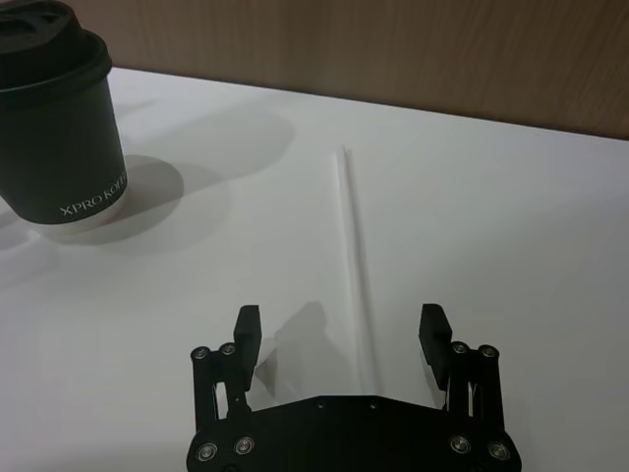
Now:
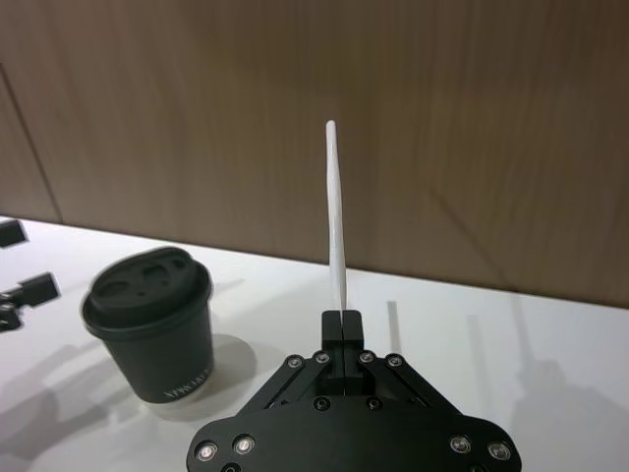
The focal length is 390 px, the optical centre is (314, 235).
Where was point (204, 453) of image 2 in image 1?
on the gripper
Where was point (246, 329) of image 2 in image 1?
[166, 150]
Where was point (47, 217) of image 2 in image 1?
out of view
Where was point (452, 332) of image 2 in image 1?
[410, 151]
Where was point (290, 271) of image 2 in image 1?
[217, 92]
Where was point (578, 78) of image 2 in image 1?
out of view
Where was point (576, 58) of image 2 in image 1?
out of view
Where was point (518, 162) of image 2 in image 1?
out of view
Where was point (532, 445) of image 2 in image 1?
[497, 248]
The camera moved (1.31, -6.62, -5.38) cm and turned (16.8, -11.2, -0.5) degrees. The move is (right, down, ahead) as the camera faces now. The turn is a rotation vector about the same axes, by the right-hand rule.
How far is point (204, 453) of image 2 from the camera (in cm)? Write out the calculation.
Same point in image 1: it moves with the camera, so can't triangulate
Estimated depth ≈ 10.0 cm
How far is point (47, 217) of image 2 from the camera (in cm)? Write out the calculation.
Same point in image 1: out of view, so can't triangulate
Estimated depth ≈ 61.2 cm
